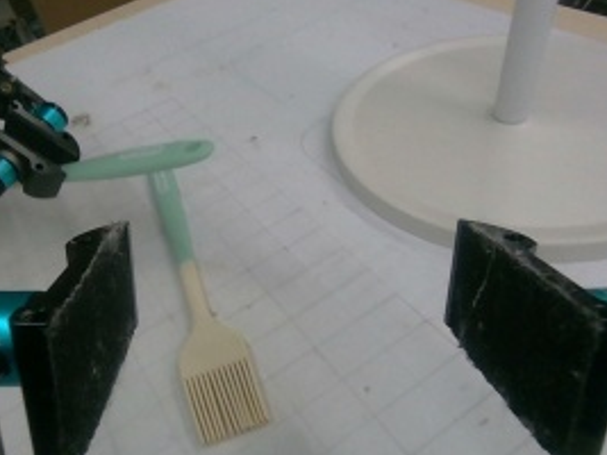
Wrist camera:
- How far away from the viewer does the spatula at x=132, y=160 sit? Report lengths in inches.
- about 8.0 in
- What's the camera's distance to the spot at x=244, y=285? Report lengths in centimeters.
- about 25.2 cm
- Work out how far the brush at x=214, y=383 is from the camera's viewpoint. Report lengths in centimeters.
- about 20.6 cm
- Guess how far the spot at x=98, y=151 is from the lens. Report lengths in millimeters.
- about 352 mm
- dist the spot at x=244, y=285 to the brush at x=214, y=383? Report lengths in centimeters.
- about 5.9 cm
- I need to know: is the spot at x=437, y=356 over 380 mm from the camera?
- no
